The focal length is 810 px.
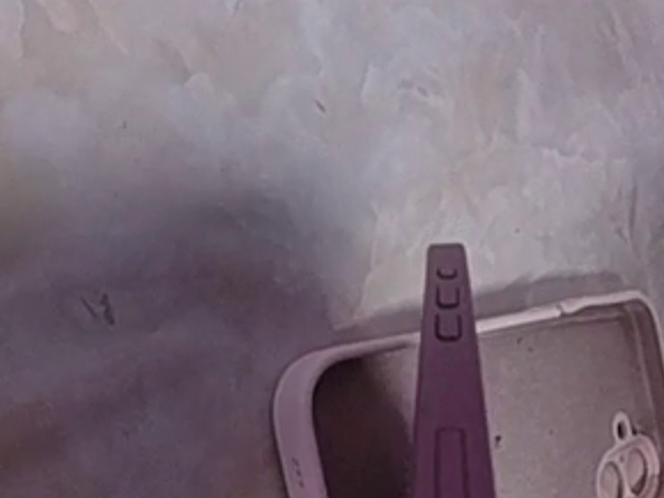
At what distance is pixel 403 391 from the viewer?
188 millimetres

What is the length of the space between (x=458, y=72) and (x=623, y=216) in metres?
0.089

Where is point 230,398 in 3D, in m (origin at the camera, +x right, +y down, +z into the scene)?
(-0.021, 0.030, 0.163)

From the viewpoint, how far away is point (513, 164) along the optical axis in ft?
0.776

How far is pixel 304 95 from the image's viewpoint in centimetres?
19.1

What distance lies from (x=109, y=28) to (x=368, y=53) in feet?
0.239

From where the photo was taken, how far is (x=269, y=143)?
182mm

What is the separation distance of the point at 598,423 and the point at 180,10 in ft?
0.559

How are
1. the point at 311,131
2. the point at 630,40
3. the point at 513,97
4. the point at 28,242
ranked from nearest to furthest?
the point at 28,242
the point at 311,131
the point at 513,97
the point at 630,40

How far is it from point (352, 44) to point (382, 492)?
0.110 meters

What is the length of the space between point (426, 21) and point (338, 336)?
0.097 meters

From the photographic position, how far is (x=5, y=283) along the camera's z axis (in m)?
0.138

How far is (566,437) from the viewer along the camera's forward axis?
0.225 metres

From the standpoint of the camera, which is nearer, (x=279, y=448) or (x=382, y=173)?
(x=279, y=448)

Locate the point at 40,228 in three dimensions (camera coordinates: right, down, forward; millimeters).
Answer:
(-54, -4, 144)

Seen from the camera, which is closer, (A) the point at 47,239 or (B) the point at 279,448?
(A) the point at 47,239

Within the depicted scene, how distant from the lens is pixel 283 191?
7.14 inches

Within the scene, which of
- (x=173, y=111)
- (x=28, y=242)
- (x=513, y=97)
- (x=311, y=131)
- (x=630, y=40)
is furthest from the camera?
(x=630, y=40)

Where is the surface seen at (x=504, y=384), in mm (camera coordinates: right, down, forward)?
(46, 36, 212)

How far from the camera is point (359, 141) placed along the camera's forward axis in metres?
0.199

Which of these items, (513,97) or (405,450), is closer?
(405,450)

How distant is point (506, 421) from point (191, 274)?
97 millimetres

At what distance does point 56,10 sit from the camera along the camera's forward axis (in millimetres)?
153
